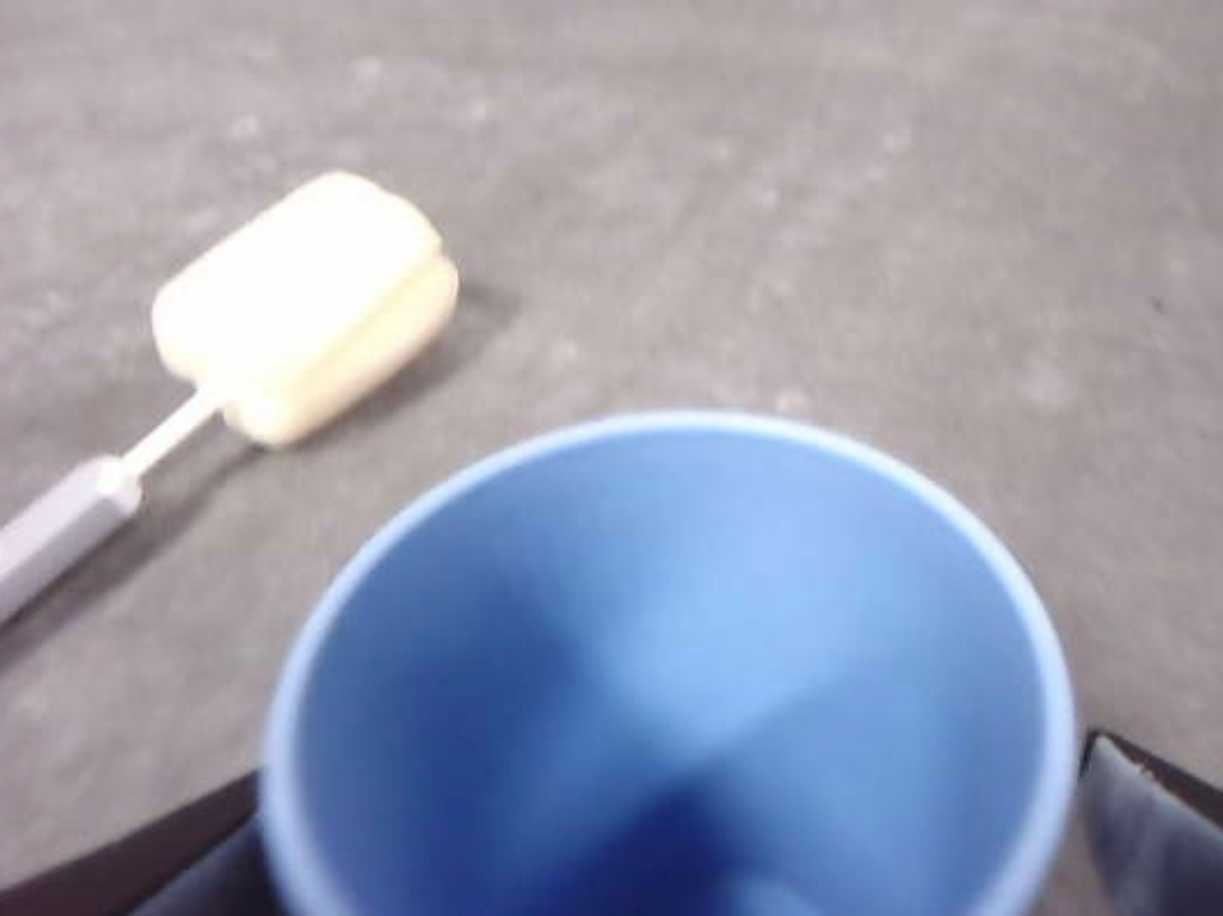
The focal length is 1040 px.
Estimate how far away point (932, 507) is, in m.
0.121
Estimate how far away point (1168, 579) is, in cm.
24.9
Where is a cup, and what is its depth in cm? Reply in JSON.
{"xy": [669, 734], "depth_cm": 15.9}
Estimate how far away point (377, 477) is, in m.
0.292
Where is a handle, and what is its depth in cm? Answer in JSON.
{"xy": [98, 496], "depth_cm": 26.4}
